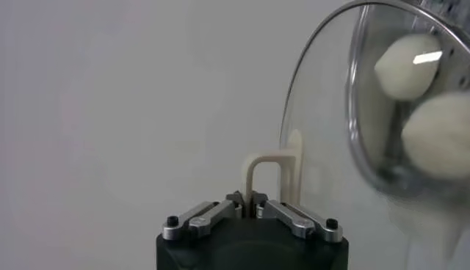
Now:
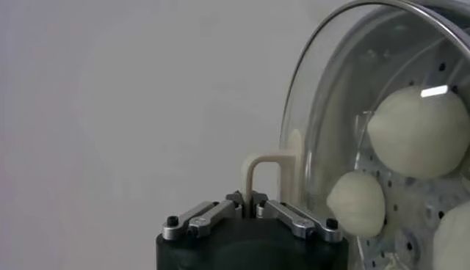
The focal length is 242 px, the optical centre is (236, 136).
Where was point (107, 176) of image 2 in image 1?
[162, 77]
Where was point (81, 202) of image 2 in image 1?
[139, 99]
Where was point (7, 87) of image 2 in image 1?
out of view
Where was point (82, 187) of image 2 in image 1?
[140, 86]
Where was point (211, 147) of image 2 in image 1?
[257, 54]
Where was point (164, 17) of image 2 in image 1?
out of view
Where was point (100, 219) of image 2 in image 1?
[155, 116]
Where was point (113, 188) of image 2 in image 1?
[167, 88]
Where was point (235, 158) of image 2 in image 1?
[279, 66]
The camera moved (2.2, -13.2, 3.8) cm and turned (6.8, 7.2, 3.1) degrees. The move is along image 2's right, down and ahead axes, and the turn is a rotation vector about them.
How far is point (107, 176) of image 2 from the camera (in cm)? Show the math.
Match in image 1: (162, 77)
Lens distortion: small
With the camera's turn undone = (162, 77) rotated by (-6.8, -7.2, -3.1) degrees = (127, 110)
Disparity in y = 110 − 176 = -66 px
Pixels from centre = 110 − 136 = -26 px
Depth = (focal length × move down − pixels from centre × move ahead) / disparity = (242 × (-13.2) − (-26) × 3.8) / (-66) = (-3194.4 − (-98.8)) / (-66) = -3095.6 / (-66) = 46.9 cm
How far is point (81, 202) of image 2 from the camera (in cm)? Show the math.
Match in image 1: (139, 99)
Lens distortion: small
With the camera's turn undone = (139, 99) rotated by (-6.8, -7.2, -3.1) degrees = (102, 133)
Disparity in y = 133 − 202 = -69 px
Pixels from centre = 133 − 136 = -3 px
Depth = (focal length × move down − pixels from centre × move ahead) / disparity = (242 × (-13.2) − (-3) × 3.8) / (-69) = (-3194.4 − (-11.4)) / (-69) = -3183 / (-69) = 46.1 cm
